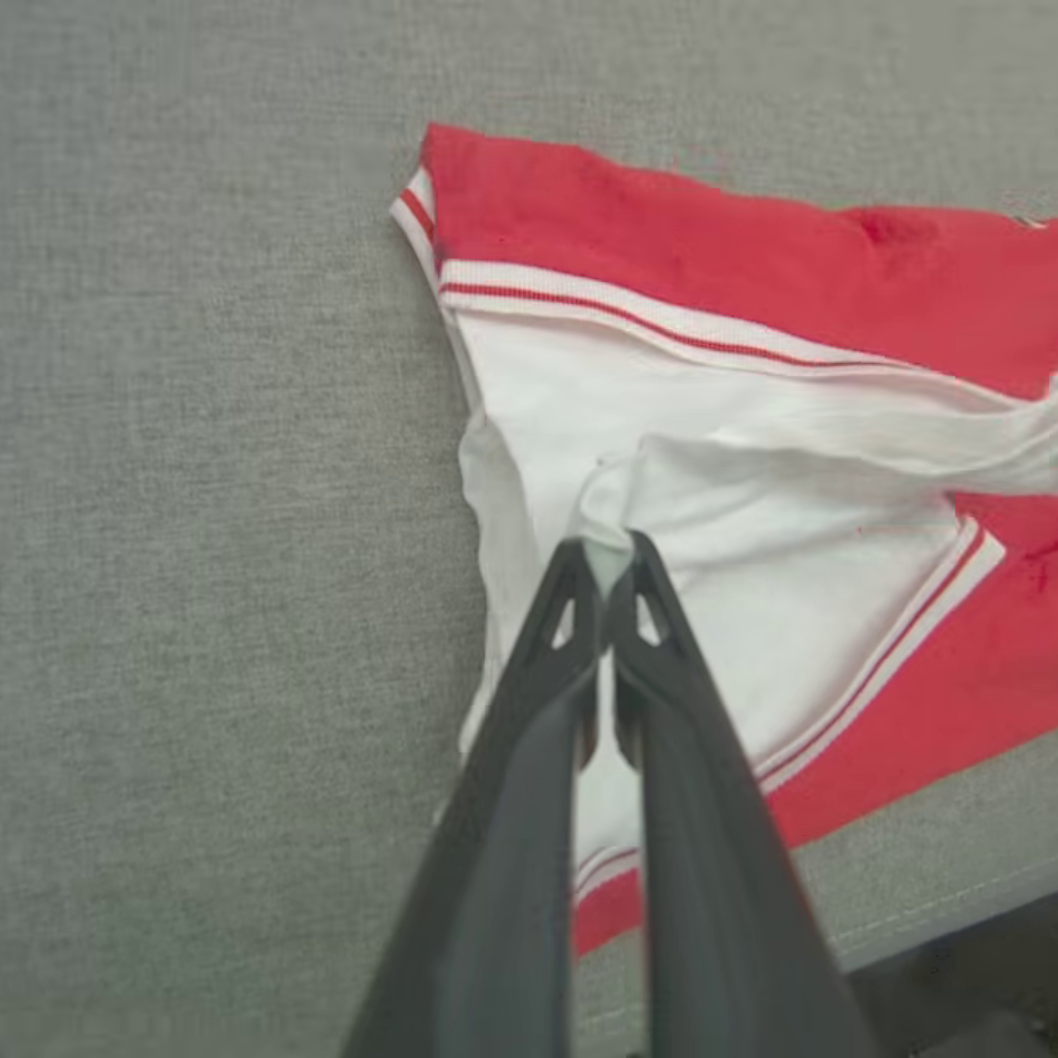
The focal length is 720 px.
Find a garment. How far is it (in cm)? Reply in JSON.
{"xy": [641, 288], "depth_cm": 19.0}
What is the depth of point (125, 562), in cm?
14.5
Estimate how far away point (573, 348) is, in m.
0.180
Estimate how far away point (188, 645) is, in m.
0.146
